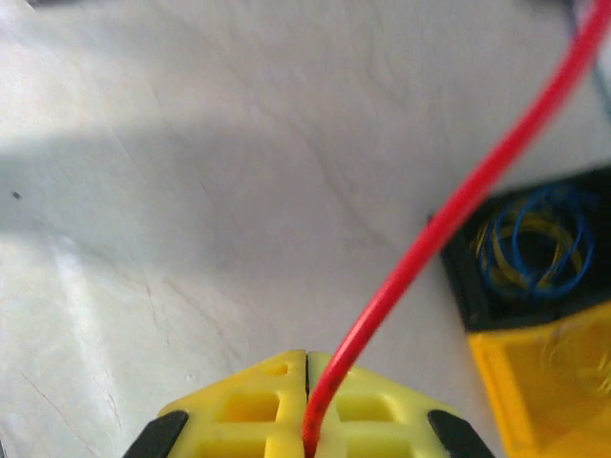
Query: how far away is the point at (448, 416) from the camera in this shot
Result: 6.2 cm
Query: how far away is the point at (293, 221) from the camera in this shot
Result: 38.0 cm
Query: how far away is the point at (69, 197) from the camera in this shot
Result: 35.5 cm
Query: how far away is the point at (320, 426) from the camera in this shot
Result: 6.0 cm
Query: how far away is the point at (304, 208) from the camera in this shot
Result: 38.3 cm
